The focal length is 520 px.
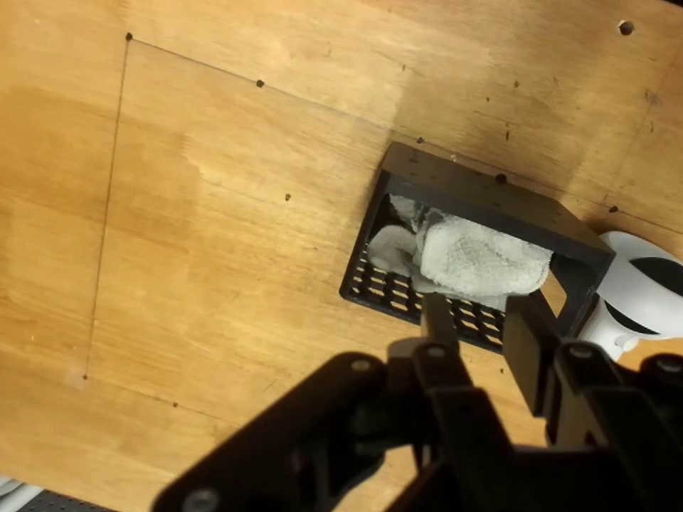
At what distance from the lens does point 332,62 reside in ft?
1.267

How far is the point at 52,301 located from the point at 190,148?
0.197 meters

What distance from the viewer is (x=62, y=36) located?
1.346 ft

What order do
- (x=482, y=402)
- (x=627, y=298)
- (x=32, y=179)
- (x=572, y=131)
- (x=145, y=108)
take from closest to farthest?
(x=482, y=402)
(x=627, y=298)
(x=572, y=131)
(x=145, y=108)
(x=32, y=179)

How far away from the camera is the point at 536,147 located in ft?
1.258

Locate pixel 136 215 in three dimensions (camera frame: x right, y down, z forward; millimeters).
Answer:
(-169, -33, 449)

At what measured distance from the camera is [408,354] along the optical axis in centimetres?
14.1

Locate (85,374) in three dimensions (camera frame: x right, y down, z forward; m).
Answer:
(-0.238, 0.111, 0.507)

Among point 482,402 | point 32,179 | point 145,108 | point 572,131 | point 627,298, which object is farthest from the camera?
point 32,179

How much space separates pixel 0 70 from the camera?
426mm

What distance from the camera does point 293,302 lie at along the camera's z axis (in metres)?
0.454

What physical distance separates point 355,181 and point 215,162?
0.369 feet

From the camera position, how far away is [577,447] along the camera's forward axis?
0.101 meters

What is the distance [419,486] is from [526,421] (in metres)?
0.419

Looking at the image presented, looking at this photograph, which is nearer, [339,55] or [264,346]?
[339,55]

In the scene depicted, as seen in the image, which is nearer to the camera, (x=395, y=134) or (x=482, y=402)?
(x=482, y=402)

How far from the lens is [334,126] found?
0.401 metres

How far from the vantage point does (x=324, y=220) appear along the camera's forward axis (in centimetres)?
42.6

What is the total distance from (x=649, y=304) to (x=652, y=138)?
132mm

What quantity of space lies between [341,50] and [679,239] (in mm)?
298

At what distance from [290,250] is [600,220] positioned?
250mm

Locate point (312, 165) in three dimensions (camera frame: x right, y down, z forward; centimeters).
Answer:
(-2.2, -7.1, 41.3)

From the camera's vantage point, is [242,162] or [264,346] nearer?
[242,162]
